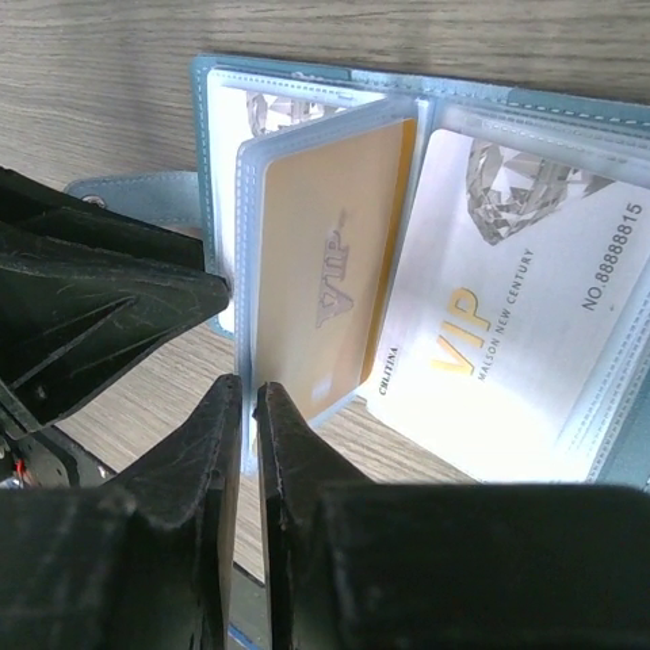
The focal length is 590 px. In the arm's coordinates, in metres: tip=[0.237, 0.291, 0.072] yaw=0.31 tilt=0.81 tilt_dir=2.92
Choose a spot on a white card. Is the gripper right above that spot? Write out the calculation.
White card: at (534, 233)
Spot straight below the gripper: (301, 360)
Error right in the image ~ 0.046 m
Error up in the image ~ 0.041 m
Image right, in the arm's axes = (cos(yaw), sin(yaw)) = (cos(0.31), sin(0.31)) = (0.952, 0.305)
Image up, in the arm's axes = (-sin(yaw), cos(yaw)) = (-0.305, 0.952)
Move = error right * image right + error up * image up = 0.046 * (0.952, 0.305) + 0.041 * (-0.305, 0.952) = (0.031, 0.053) m
Goal = tip + move = (0.237, 0.291) + (0.031, 0.053) = (0.268, 0.344) m
Length of the move = sqrt(0.031**2 + 0.053**2) = 0.061 m
Lined up (within 0.02 m)? 0.061 >= 0.02, so no
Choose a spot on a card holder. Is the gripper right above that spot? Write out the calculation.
Card holder: at (610, 213)
Spot straight below the gripper: (301, 360)
Error right in the image ~ 0.059 m
Error up in the image ~ 0.048 m
Image right, in the arm's axes = (cos(yaw), sin(yaw)) = (cos(0.31), sin(0.31)) = (0.952, 0.305)
Image up, in the arm's axes = (-sin(yaw), cos(yaw)) = (-0.305, 0.952)
Move = error right * image right + error up * image up = 0.059 * (0.952, 0.305) + 0.048 * (-0.305, 0.952) = (0.042, 0.064) m
Goal = tip + move = (0.237, 0.291) + (0.042, 0.064) = (0.279, 0.355) m
Length of the move = sqrt(0.042**2 + 0.064**2) = 0.077 m
Lined up (within 0.02 m)? 0.077 >= 0.02, so no
